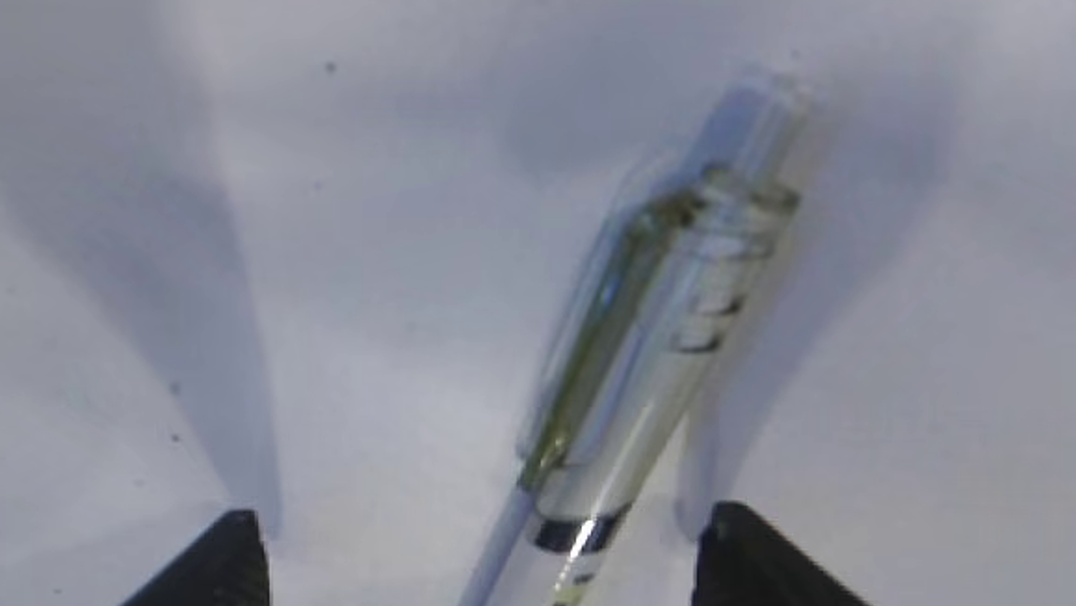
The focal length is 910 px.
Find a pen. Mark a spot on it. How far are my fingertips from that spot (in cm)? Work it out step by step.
Where the fingertips would meet: at (476, 532), depth ≈ 12.1 cm
Pen: at (677, 261), depth ≈ 10.1 cm
Ahead = object depth − fingertip depth = 10.1 − 12.1 = -2.0 cm
Right of the fingertips ≈ 2.2 cm
Down from the fingertips ≈ -3.4 cm
Total distance = √(ahead² + right² + down²) = √((-2.0)² + 2.2² + (-3.4)²) = 4.5 cm
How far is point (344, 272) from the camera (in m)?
0.11
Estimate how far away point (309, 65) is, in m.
0.10
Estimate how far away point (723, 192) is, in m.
0.10
